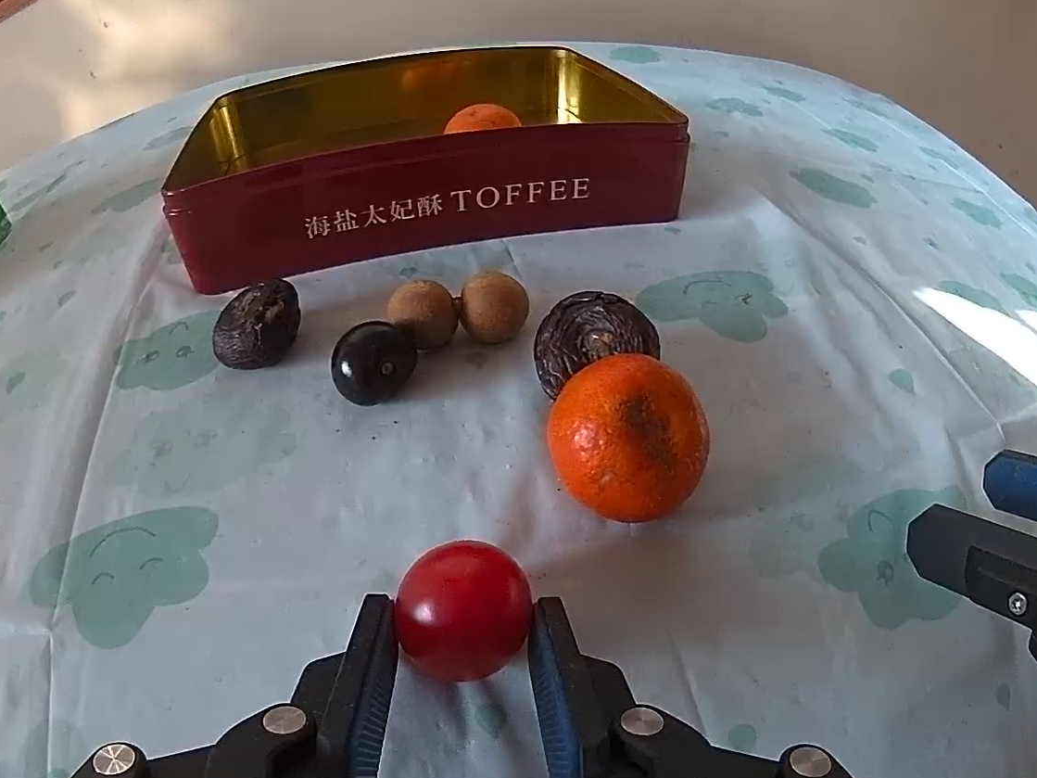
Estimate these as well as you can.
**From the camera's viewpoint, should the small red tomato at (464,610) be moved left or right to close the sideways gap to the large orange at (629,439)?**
Right

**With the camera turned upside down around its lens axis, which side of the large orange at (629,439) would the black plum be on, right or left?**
Right

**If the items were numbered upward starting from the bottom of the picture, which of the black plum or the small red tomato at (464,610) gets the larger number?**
The black plum

